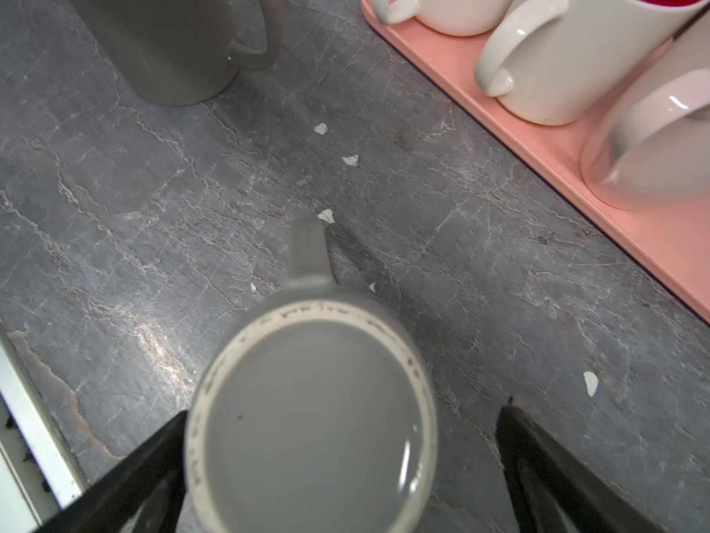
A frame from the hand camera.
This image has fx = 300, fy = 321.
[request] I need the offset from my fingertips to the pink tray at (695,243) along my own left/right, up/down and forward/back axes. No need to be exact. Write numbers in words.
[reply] right by twenty-four centimetres / up by zero centimetres / forward by twelve centimetres
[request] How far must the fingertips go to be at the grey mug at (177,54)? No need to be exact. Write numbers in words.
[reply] twenty centimetres
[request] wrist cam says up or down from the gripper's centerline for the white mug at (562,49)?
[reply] up
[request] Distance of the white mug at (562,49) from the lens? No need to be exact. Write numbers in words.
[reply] seventeen centimetres
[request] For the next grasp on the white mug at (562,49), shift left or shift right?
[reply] right
